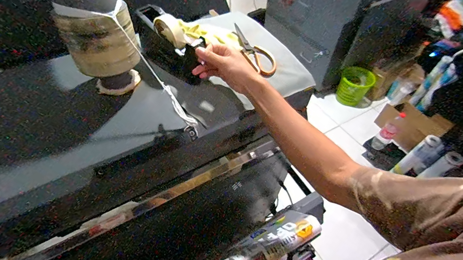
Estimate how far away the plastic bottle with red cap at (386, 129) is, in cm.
156.4
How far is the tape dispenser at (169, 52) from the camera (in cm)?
54.5
